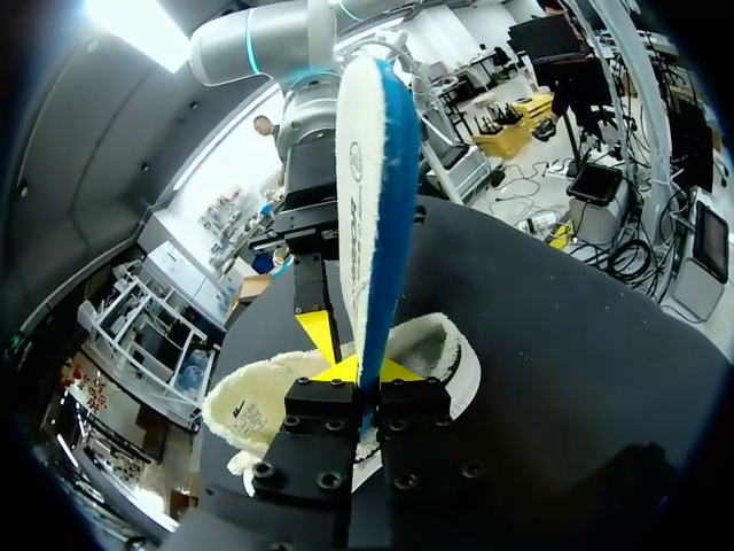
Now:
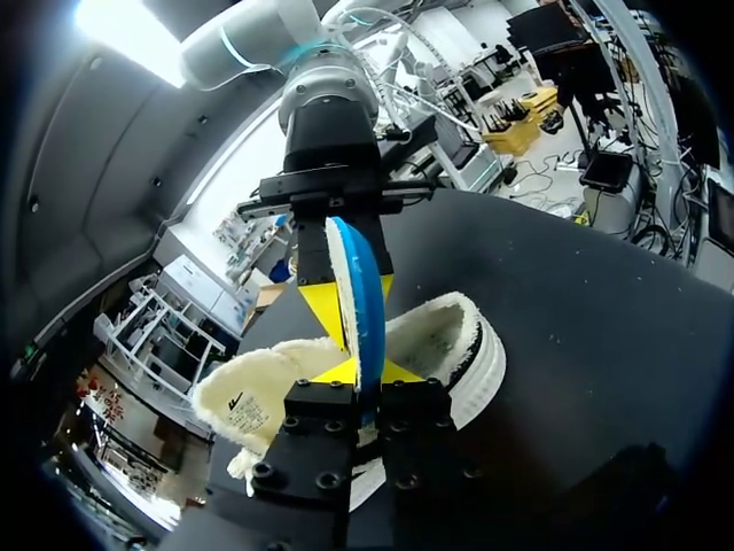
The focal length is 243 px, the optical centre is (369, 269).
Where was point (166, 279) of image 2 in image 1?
[150, 266]
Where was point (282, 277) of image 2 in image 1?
[266, 267]
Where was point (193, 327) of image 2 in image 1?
[175, 315]
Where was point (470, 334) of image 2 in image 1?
[451, 356]
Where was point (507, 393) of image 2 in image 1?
[479, 402]
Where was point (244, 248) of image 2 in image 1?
[228, 236]
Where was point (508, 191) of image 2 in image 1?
[495, 193]
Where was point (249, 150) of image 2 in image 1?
[238, 138]
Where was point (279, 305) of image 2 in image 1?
[265, 301]
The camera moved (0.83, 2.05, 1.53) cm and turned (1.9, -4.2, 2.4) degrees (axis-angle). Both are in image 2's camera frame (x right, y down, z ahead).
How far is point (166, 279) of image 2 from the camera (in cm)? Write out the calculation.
Match in image 1: (150, 266)
Lens distortion: too large to triangulate
Depth: about 292.9 cm
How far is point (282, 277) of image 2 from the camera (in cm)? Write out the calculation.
Match in image 1: (266, 267)
Lens distortion: small
With the camera's turn undone = (266, 267) rotated by (-1.9, 4.2, -2.4) degrees = (287, 279)
Shift in x = 287 - 282 = 5 px, too small to triangulate
Depth: about 414.0 cm
